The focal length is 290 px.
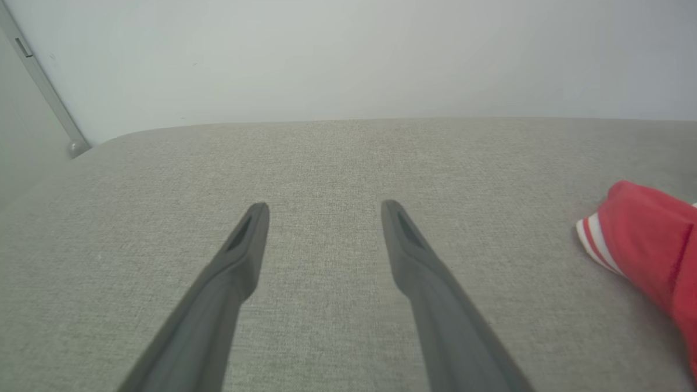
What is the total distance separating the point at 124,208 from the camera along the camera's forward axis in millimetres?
246

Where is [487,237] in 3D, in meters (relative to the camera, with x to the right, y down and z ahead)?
(0.099, 0.029, 0.205)

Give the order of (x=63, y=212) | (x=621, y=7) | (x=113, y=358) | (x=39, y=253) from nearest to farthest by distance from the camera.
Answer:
(x=113, y=358) < (x=39, y=253) < (x=63, y=212) < (x=621, y=7)

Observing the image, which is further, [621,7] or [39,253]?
[621,7]

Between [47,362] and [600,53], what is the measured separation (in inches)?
31.68

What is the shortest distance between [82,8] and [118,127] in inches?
9.51

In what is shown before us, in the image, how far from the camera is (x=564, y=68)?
20.47 inches

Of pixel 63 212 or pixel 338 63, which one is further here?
pixel 338 63

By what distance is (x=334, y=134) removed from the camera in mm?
355

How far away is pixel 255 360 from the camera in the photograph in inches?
5.88

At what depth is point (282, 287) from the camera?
180 mm

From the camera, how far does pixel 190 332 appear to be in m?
0.060

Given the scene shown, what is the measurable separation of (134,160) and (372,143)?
10.96 inches

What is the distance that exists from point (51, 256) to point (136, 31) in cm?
47.7

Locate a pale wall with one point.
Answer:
[340,47]

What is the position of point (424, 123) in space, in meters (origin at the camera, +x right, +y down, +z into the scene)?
(0.102, -0.098, 0.381)

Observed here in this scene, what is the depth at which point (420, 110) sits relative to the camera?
0.573 meters

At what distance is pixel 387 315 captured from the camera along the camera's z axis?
166 millimetres
